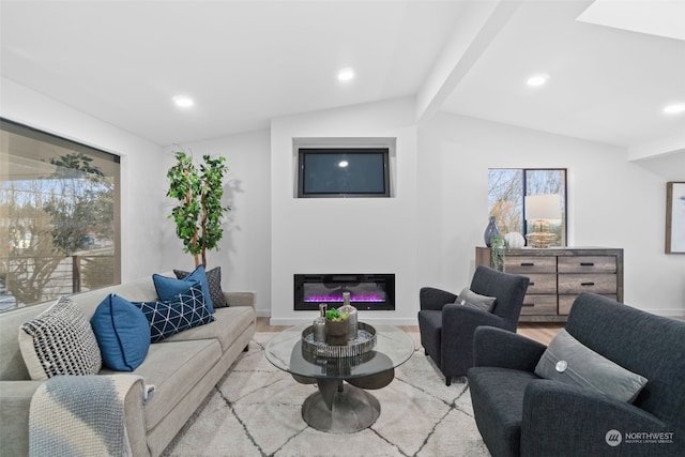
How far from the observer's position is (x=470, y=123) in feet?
14.5

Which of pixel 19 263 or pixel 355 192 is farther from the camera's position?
pixel 355 192

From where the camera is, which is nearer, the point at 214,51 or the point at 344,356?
the point at 344,356

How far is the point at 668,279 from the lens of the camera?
14.2ft

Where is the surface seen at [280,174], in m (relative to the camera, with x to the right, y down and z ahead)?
(-0.77, -0.67, 4.03)

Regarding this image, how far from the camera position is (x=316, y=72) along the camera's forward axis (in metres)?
3.07

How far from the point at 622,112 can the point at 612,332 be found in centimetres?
316

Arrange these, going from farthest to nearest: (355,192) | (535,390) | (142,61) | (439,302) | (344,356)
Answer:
(355,192), (439,302), (142,61), (344,356), (535,390)

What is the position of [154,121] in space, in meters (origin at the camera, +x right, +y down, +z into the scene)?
(-2.08, -1.19, 3.55)

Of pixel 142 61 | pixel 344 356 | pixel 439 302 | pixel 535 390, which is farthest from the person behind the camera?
pixel 439 302

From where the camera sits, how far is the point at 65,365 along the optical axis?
4.83 ft

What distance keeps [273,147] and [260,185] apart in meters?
0.65

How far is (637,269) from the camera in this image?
14.2ft

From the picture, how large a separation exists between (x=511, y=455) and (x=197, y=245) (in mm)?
3650

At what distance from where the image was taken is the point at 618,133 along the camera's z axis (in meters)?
3.97

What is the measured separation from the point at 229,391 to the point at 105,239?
234cm

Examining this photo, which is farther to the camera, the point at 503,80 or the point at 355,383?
the point at 503,80

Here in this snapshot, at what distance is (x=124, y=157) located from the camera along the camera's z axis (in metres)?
3.70

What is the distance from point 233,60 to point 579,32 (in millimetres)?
2686

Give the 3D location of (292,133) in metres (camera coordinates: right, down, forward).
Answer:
(-0.63, -1.21, 4.07)

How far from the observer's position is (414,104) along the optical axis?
4.07 m

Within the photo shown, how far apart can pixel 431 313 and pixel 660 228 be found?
3.82 meters

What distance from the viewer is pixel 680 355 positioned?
1.20m
